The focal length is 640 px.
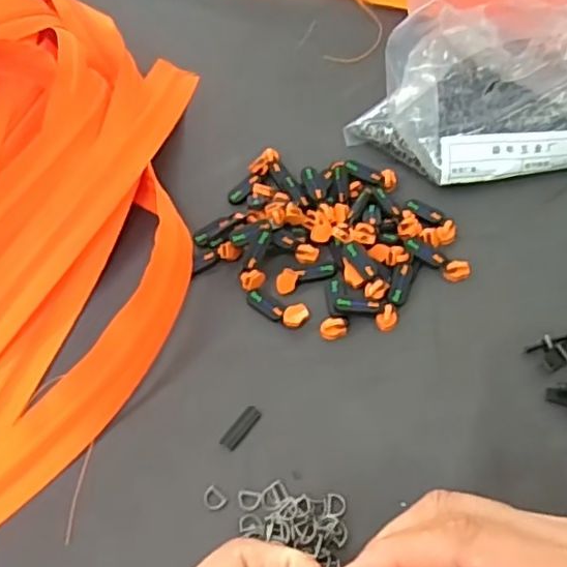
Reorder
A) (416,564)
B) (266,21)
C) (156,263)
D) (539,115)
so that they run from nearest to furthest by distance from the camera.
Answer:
(416,564)
(156,263)
(539,115)
(266,21)

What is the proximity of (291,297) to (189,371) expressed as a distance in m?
0.070

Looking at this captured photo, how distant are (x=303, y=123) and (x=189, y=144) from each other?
0.080 metres

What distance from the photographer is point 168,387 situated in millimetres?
341

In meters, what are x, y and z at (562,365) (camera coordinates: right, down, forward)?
(0.144, 0.043, 0.332)

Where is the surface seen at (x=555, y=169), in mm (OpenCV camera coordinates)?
(166, -70, 387)

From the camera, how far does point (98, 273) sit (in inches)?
14.94

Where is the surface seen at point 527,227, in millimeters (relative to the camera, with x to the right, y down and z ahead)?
(145, -34, 380)

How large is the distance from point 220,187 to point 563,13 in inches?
8.79

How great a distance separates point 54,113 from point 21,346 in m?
0.139

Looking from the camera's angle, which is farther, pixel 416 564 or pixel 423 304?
pixel 423 304

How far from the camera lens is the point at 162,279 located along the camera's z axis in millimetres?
347

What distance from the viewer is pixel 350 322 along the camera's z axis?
1.161 ft

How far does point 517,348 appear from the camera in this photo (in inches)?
13.46

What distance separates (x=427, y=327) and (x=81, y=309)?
7.79 inches

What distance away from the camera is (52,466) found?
0.321m

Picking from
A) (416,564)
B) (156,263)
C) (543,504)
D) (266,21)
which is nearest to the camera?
(416,564)

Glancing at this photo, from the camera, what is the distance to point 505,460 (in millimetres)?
314

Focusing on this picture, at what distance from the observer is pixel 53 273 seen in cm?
36.8

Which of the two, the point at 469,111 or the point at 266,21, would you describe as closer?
the point at 469,111

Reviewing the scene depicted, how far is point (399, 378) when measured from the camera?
339mm

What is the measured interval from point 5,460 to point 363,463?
0.586 ft

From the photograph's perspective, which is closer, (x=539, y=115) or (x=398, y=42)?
(x=398, y=42)
